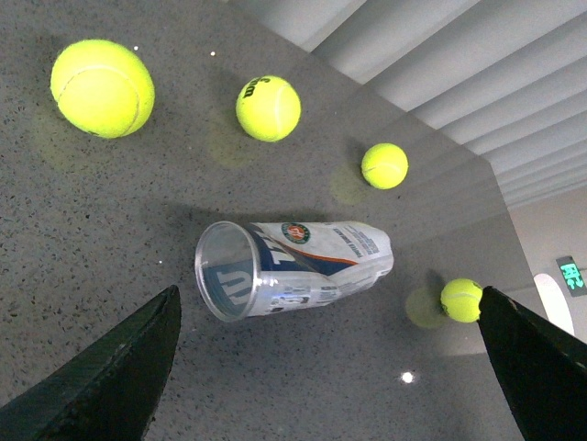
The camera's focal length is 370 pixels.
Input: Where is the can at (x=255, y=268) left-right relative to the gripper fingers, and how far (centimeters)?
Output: left: 3.5 centimeters
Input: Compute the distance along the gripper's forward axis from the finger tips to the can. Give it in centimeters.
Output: 13.1 centimeters
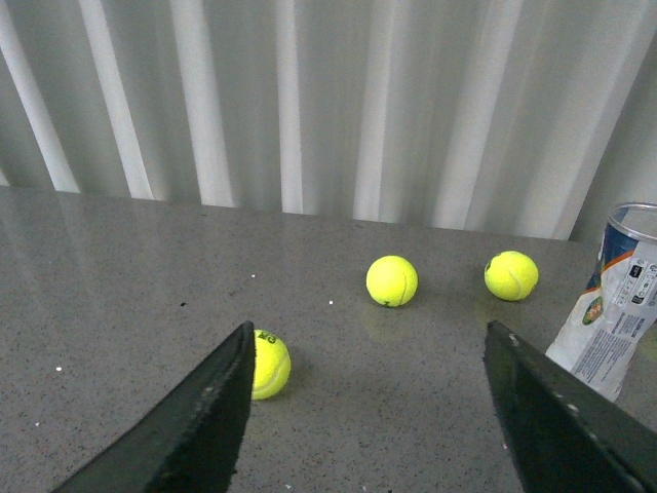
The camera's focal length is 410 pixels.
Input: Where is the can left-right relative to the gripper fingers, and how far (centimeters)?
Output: right: 23.9 centimeters
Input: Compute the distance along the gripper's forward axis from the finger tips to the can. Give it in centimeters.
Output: 20.0 centimeters
